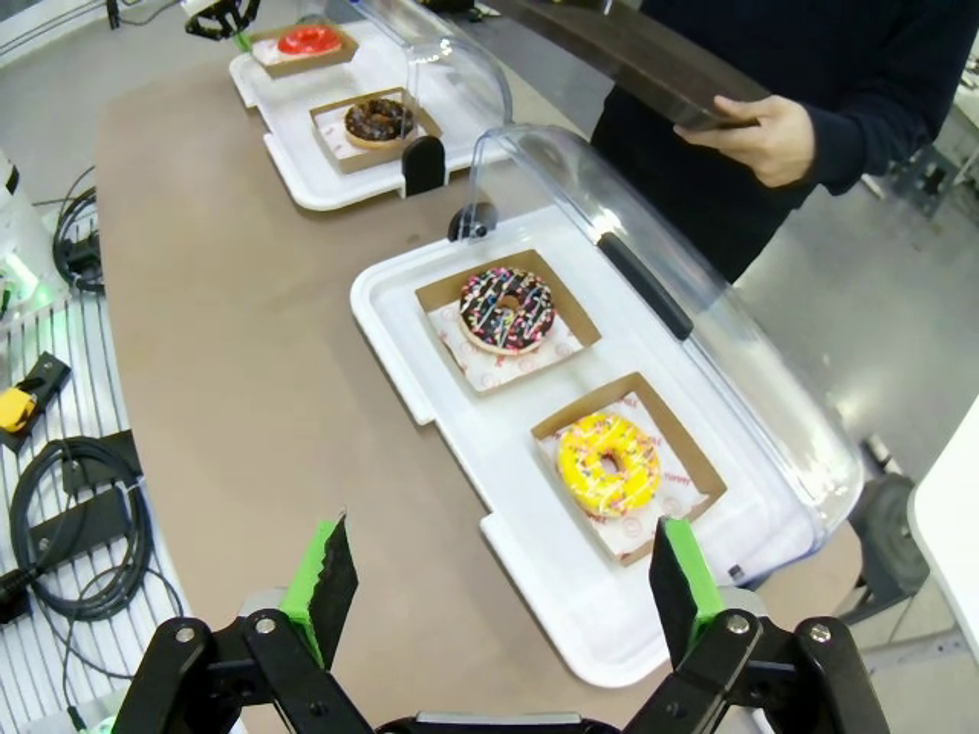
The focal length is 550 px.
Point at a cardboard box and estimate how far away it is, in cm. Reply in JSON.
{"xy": [689, 473], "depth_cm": 49.0}
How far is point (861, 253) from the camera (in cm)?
213.9
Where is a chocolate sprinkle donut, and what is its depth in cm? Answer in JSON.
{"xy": [372, 121], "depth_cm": 66.4}
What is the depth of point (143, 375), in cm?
48.6
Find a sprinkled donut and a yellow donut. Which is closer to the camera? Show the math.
Sprinkled donut: at (505, 302), depth: about 53.0 cm
Yellow donut: at (600, 436), depth: about 46.8 cm
Depths: 46.8 < 53.0
Closer to the camera: yellow donut
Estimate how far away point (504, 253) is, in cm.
60.1
